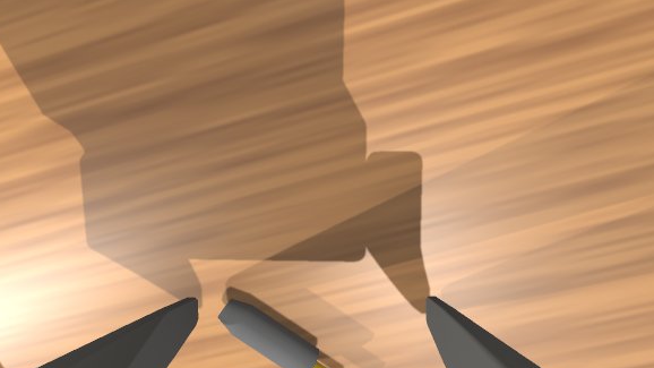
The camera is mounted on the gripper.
vertical aim offset for the plug, gripper frame - 0.8 cm down.
shift to point the jaws at point 7,254 - 11.1 cm to the left; 1.6 cm up.
point 67,302 approach depth from the jaw tips - 0.7 cm.
gap fingertips point 43,233 - 10.0 cm.
